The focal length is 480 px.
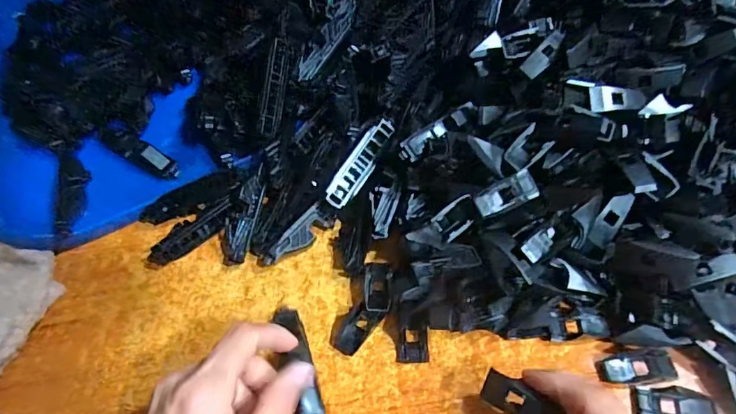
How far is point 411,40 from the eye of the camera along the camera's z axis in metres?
0.410

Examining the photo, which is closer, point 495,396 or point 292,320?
point 495,396

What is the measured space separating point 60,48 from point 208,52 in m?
0.143

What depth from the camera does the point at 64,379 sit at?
0.307 meters

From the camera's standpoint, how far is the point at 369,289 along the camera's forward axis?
322 mm

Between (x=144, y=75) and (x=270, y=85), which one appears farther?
(x=144, y=75)

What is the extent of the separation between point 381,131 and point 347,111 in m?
0.030

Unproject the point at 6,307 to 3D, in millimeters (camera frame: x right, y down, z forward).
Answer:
(-236, 66, 311)

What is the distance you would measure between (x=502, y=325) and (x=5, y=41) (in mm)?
481

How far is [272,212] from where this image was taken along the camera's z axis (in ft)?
1.152

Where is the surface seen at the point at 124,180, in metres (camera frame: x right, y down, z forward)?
(-0.189, -0.021, 0.371)

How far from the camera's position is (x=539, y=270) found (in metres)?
0.293

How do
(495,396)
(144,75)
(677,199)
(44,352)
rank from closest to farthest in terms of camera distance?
(495,396) < (677,199) < (44,352) < (144,75)

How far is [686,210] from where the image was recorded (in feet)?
0.946

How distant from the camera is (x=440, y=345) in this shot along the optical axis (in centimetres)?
30.7

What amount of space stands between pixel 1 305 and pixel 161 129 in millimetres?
166

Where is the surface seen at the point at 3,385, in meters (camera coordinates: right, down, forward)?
(-0.232, 0.114, 0.303)

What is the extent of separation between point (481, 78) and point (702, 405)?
0.253 m

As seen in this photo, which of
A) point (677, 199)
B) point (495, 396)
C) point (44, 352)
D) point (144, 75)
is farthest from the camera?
point (144, 75)

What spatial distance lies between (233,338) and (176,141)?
0.206 m

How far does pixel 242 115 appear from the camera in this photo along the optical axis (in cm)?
37.5

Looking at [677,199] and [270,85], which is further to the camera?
[270,85]

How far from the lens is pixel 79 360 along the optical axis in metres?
0.312
